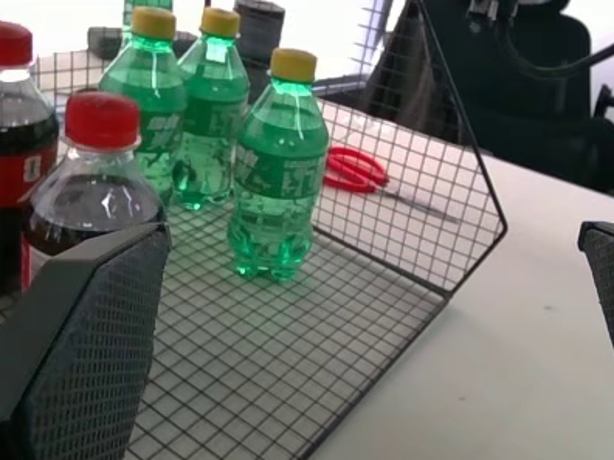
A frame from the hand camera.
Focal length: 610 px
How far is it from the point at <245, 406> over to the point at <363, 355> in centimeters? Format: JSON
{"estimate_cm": 8.7}

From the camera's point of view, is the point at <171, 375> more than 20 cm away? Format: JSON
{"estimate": true}

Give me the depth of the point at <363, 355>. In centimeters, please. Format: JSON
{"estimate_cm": 37.7}

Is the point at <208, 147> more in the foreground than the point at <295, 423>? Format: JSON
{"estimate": false}

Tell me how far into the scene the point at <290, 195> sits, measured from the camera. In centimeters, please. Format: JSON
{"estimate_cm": 38.7}

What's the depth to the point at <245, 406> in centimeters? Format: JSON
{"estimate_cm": 32.3}

